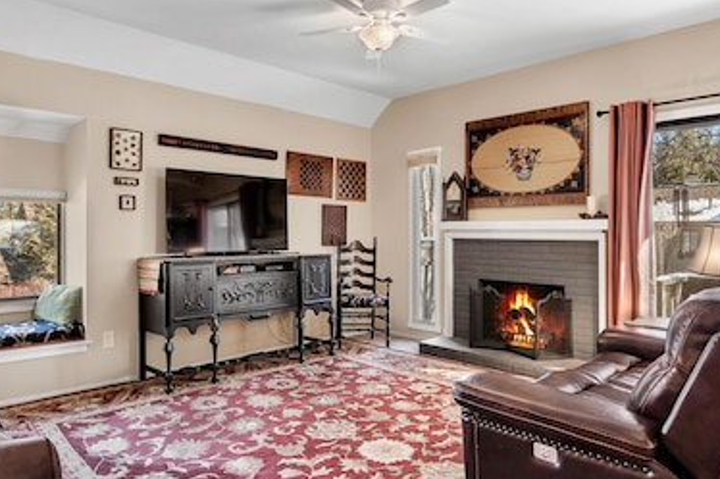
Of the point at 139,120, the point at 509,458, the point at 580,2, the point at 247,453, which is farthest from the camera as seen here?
the point at 139,120

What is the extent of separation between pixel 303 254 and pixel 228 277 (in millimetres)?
843

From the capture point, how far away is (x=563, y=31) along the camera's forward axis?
4068mm

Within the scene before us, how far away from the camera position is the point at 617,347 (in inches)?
127

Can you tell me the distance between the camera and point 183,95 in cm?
456

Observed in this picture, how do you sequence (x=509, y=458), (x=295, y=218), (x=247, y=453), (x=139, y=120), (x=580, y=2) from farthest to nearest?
1. (x=295, y=218)
2. (x=139, y=120)
3. (x=580, y=2)
4. (x=247, y=453)
5. (x=509, y=458)

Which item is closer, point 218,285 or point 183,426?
point 183,426

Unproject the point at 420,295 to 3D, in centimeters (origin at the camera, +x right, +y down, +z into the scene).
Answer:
(67, 61, 596)

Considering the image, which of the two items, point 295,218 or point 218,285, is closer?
point 218,285

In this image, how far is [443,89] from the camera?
557 centimetres

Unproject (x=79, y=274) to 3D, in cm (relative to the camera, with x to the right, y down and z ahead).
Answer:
(-219, 27, 409)

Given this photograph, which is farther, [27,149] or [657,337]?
[27,149]

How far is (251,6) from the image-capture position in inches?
138

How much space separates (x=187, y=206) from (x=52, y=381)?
5.40 feet

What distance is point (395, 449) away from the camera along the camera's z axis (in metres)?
3.00

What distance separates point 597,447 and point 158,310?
3.35 metres

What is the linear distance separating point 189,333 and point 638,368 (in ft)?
11.2

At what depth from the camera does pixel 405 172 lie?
590 centimetres

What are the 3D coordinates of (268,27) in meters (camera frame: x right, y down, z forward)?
(-0.69, -1.60, 3.89)

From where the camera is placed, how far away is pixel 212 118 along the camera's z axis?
4775 millimetres

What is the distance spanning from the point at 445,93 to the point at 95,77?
335 cm

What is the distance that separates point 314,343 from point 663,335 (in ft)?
10.9

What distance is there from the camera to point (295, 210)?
548 centimetres
